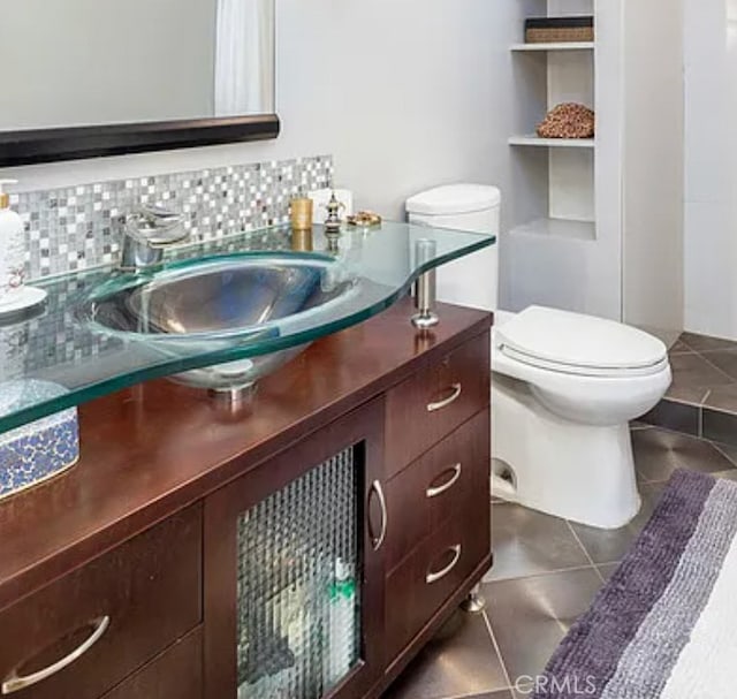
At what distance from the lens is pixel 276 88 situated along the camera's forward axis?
2006 millimetres

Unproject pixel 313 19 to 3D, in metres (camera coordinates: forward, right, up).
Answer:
(2.10, -0.13, 0.77)

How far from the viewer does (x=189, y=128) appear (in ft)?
5.74

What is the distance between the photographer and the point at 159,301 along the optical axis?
153cm

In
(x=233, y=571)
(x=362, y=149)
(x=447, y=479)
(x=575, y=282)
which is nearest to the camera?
(x=233, y=571)

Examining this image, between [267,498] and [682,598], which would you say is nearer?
[267,498]

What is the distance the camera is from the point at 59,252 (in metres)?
1.54

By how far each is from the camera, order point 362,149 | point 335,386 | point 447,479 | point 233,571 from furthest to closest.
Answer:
point 362,149
point 447,479
point 335,386
point 233,571

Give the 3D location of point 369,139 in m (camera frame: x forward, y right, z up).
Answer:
(2.36, 0.00, 0.55)

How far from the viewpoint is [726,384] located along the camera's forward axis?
3.14 metres

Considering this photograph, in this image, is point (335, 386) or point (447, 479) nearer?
point (335, 386)

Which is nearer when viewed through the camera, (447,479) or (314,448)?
(314,448)

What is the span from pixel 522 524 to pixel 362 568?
1.01 m

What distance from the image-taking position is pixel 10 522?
1002 mm

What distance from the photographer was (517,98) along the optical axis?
10.5 ft

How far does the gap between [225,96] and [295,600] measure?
3.41 feet

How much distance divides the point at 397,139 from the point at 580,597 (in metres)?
1.29

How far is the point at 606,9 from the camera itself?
290 centimetres

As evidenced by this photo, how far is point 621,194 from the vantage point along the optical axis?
3.01 m

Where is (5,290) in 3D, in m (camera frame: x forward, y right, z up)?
(1.35, -0.55, 0.09)

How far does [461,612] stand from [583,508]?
57 centimetres

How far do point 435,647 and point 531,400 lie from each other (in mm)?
813

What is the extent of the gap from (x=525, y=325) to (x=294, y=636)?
1.29m
